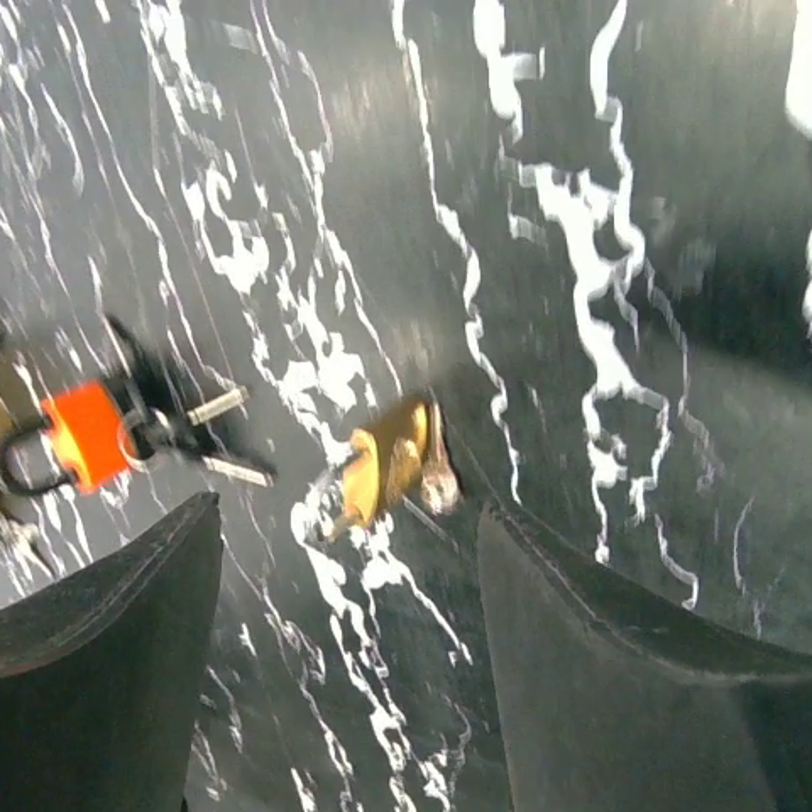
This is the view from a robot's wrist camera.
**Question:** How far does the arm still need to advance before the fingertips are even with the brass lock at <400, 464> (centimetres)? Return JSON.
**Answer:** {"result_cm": 5.6}

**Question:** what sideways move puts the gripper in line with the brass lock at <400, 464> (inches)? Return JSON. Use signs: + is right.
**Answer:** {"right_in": 0.9}

